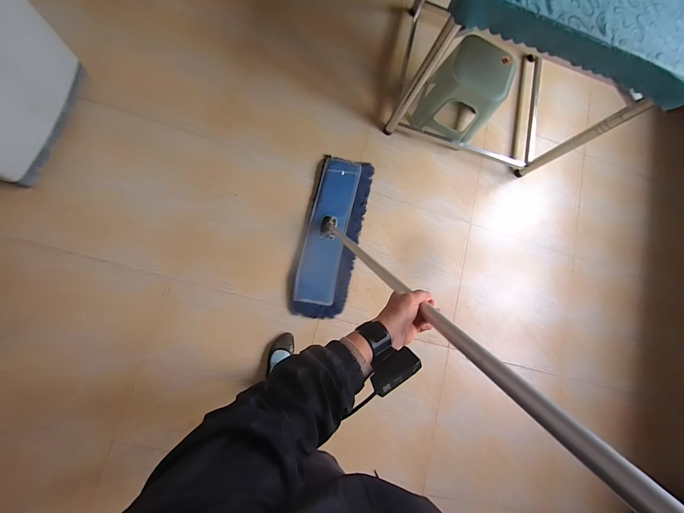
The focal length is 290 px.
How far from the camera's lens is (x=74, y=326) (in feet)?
4.228

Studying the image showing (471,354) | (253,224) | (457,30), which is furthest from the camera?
(253,224)

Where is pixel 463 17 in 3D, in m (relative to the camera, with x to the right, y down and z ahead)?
(0.323, -0.635, 0.783)

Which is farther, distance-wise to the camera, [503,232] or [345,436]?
[503,232]

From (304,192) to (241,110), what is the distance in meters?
0.430

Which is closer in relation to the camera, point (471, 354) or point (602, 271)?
point (471, 354)

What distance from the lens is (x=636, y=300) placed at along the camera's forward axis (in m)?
1.663

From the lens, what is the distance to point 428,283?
4.483 ft

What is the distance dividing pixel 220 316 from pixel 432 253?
985 mm

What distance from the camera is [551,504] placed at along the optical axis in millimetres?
1503

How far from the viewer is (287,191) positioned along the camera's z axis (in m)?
1.318

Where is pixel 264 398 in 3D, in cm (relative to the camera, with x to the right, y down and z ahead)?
(-8.3, 15.2, 31.5)

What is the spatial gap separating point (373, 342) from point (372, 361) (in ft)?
0.085

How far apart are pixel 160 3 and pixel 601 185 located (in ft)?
7.405

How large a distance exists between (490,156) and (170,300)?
1.634 metres

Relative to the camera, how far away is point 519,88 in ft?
5.108

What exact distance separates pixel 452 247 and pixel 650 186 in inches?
51.23

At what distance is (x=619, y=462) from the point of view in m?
0.221

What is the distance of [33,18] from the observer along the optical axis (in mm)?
900

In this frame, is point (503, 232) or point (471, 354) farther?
point (503, 232)

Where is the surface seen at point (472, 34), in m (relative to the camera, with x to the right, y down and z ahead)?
(0.496, -0.841, 1.119)

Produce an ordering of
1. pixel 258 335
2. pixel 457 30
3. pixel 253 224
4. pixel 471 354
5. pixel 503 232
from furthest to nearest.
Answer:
pixel 503 232 > pixel 253 224 > pixel 258 335 > pixel 457 30 > pixel 471 354

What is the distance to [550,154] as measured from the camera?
1.306 meters
